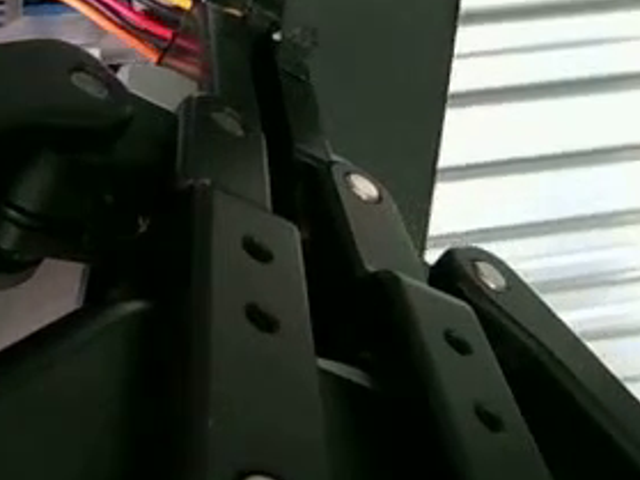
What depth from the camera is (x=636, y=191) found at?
0.475m

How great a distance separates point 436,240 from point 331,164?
13.15 inches

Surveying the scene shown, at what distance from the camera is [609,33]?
1.349 feet

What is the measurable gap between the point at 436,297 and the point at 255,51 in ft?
0.212

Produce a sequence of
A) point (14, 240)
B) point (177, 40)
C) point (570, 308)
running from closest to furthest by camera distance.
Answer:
point (14, 240)
point (177, 40)
point (570, 308)

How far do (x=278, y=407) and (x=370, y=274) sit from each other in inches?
1.36

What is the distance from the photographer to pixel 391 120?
0.189 meters

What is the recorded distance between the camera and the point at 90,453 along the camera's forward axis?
7.1cm

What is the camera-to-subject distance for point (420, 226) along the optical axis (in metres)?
0.210

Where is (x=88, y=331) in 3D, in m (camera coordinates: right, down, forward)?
(-0.021, 0.008, 0.082)

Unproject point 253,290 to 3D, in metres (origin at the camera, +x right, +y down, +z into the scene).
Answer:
(-0.006, 0.005, 0.088)

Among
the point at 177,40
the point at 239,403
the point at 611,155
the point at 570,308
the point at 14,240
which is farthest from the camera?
the point at 570,308

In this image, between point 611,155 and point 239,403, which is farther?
point 611,155

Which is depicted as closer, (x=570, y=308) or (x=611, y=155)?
(x=611, y=155)

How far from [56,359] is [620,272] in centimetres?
46.4

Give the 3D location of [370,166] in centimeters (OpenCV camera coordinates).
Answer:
(1.0, -1.6, 19.5)

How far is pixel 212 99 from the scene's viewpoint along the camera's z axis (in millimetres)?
123

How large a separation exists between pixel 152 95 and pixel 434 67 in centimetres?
7.4

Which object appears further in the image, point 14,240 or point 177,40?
point 177,40

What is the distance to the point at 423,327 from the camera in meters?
0.099

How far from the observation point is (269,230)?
9.9 cm

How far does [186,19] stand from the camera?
156 millimetres

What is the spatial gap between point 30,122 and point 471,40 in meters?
0.321
